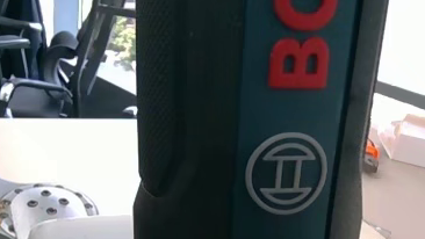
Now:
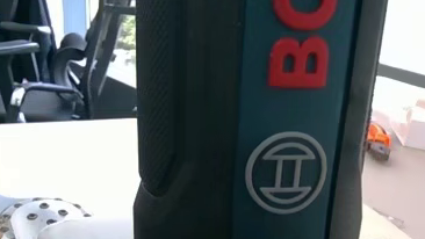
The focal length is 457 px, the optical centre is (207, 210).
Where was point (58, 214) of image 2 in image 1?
[59, 202]
